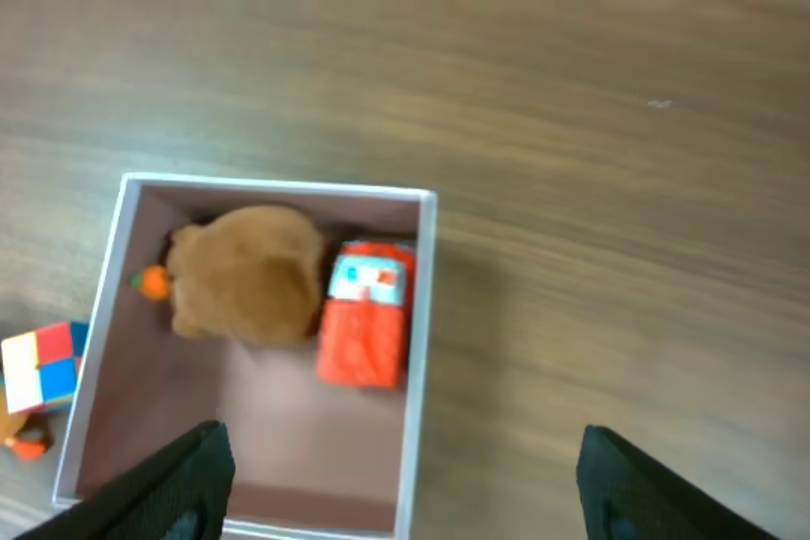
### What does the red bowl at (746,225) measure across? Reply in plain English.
No red bowl in view, so I can't say.

### Does this frame include the plush?
yes

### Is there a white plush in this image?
no

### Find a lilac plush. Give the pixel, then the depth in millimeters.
I'd need a view that shows the lilac plush, and this one doesn't.

